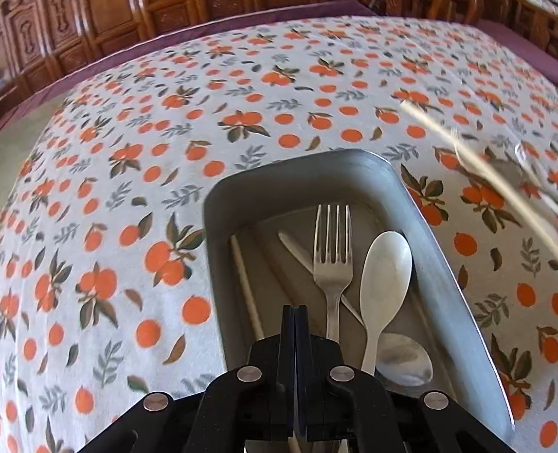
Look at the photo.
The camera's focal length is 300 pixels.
### What's the distance to point (431,319) from the camera position? Reply in plain English.
168mm or so.

### Is point (454,93) or is point (153,222) the farther one from the camera? Reply in plain English.
Point (454,93), by depth.

### Are the camera and point (134,119) separated by more than 700mm? Yes or no?
No.

